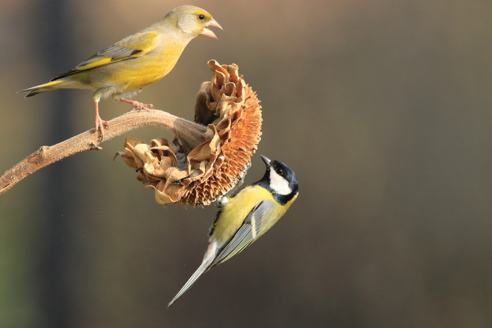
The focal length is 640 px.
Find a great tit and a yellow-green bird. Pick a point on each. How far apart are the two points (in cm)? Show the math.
Great tit: pixel (247, 216), depth ≈ 48.0 cm
Yellow-green bird: pixel (134, 60), depth ≈ 41.1 cm
Difference across the image ≈ 12.9 cm
Depth difference = 48.0 - 41.1 = 6.9 cm
Distance = √(difference across the image² + depth difference²) = √(12.9² + 6.9²) = 14.6 cm
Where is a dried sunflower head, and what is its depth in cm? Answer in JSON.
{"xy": [207, 150], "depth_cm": 35.2}
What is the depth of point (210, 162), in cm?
34.9
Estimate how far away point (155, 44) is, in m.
0.416
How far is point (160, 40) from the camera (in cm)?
41.8
